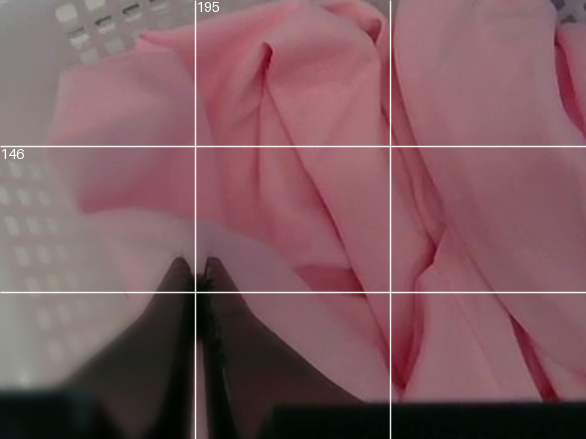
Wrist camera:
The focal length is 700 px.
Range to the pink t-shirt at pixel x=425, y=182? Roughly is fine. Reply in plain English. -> Depth: 27 centimetres.
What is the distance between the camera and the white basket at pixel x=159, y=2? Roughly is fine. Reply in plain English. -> Approximately 24 centimetres.
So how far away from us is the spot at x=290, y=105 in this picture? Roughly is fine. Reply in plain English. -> Roughly 27 centimetres from the viewpoint.
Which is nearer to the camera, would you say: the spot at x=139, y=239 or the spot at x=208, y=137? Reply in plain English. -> The spot at x=139, y=239 is closer.
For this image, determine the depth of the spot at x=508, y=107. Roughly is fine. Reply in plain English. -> Its depth is about 24 centimetres.
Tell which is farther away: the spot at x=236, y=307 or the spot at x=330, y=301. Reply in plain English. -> My answer is the spot at x=330, y=301.
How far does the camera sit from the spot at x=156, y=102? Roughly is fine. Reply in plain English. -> About 23 centimetres from the camera.
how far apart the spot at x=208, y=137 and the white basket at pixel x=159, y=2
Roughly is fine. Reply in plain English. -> That's roughly 5 centimetres.
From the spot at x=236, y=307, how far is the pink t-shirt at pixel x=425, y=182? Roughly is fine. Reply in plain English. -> I'd say 17 centimetres.
